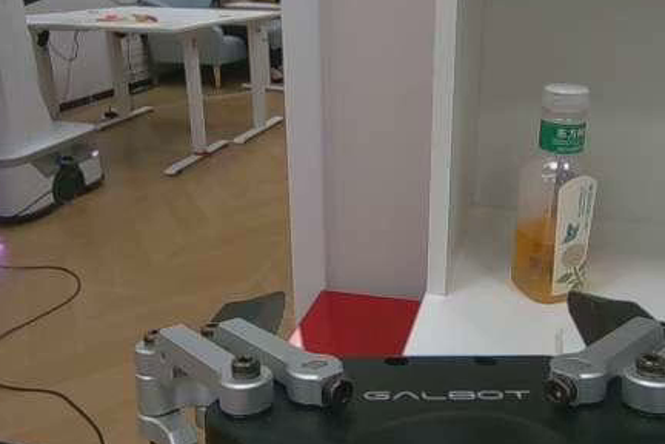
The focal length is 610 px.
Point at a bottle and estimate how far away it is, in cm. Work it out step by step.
Location: (556, 201)
Edges: (545, 301), (569, 83)
Span in the image = sqrt((569 - 545)**2 + (301 - 83)**2) = 219 px
Real span ~ 20.3 cm
Distance = focal length * real span / span in the image = 610 * 20.3 / 219 = 56.5 cm
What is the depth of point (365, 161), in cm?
82.7
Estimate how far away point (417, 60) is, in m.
0.768
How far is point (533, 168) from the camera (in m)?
0.548
